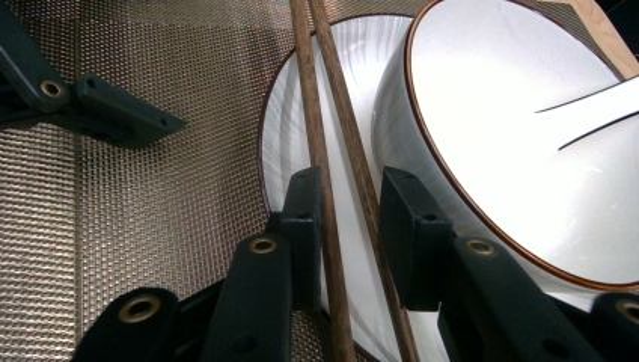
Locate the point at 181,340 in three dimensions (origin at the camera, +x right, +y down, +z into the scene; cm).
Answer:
(-2.5, 2.9, 5.9)

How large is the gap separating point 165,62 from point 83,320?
117 mm

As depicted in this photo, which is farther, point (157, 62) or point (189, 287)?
point (157, 62)

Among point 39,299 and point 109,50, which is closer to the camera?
point 39,299

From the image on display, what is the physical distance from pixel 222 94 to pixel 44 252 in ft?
0.319

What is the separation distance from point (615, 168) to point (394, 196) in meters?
0.112

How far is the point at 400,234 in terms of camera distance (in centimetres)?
8.0

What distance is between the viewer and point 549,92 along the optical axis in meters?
0.140

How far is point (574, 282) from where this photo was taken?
87 millimetres

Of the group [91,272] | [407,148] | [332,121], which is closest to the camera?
[407,148]

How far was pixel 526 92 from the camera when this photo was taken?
0.463 feet

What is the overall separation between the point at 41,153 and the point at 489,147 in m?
0.180

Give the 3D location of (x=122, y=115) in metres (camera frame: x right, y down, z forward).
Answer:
(-0.067, -0.022, 0.111)

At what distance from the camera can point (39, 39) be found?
5.76 inches

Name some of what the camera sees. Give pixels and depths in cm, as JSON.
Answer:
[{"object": "white bowl", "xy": [514, 144], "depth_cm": 13.7}, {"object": "white plate", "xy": [291, 136], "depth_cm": 14.3}]

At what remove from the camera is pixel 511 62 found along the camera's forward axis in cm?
13.9

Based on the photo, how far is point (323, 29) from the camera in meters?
0.139

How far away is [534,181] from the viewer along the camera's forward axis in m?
0.135
